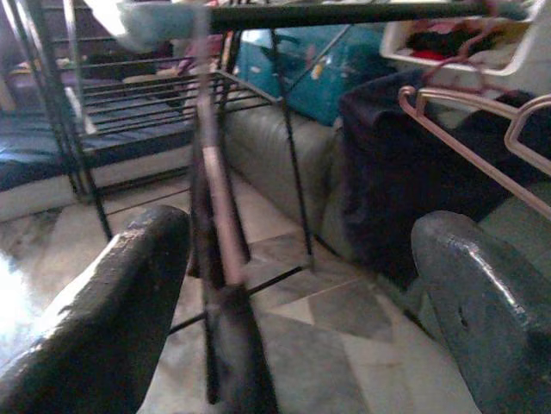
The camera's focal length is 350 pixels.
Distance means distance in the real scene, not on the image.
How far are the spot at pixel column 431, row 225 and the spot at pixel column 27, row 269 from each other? ~131.0 cm
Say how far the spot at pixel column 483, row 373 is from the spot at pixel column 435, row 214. ~4.1 cm
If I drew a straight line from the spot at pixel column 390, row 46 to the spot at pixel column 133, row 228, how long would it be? ~102.5 cm
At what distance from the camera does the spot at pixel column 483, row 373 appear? ~6.9 cm
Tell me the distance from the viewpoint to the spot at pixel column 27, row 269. ~109.2 cm
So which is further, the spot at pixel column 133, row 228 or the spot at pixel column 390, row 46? the spot at pixel column 390, row 46
